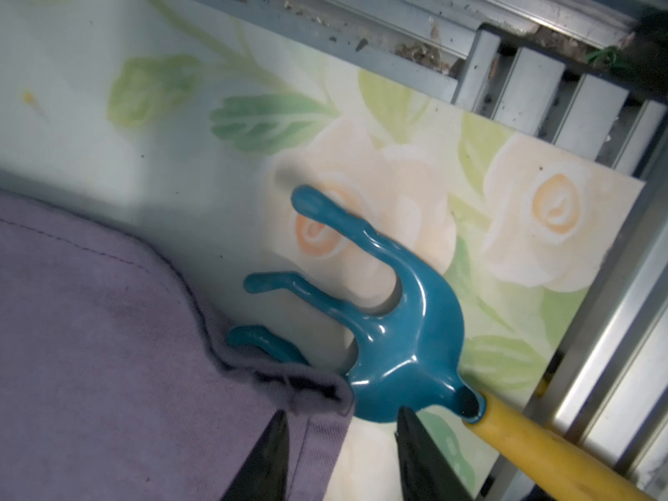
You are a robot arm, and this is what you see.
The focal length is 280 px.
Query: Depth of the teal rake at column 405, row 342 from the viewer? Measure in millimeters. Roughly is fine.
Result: 120 mm
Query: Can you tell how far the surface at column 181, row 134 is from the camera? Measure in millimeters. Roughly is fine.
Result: 118 mm
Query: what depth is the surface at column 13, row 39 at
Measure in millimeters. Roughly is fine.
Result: 116 mm
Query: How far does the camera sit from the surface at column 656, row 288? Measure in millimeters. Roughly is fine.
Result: 118 mm
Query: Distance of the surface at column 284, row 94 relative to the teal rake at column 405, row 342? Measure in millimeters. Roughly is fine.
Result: 107 mm
